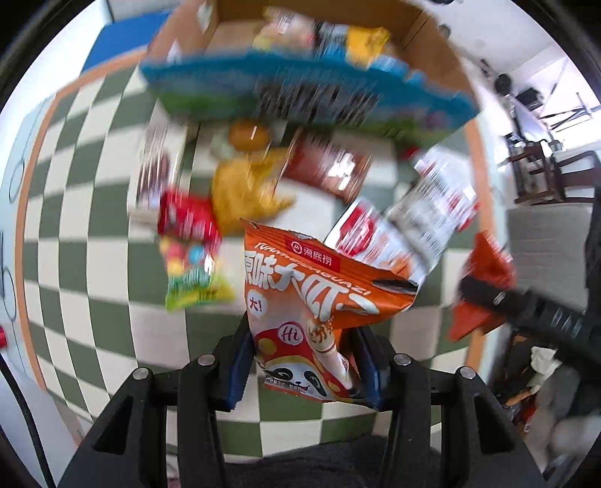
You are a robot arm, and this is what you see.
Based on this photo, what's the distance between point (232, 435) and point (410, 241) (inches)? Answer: approx. 12.8 inches
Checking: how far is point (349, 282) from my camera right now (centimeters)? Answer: approx. 7.8 centimeters
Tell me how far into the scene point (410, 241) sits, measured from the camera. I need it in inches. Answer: approx. 9.4 inches
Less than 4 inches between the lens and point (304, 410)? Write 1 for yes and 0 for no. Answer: 0
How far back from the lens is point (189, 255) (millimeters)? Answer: approx. 201 millimeters
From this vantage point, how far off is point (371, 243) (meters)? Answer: approx. 0.234 meters
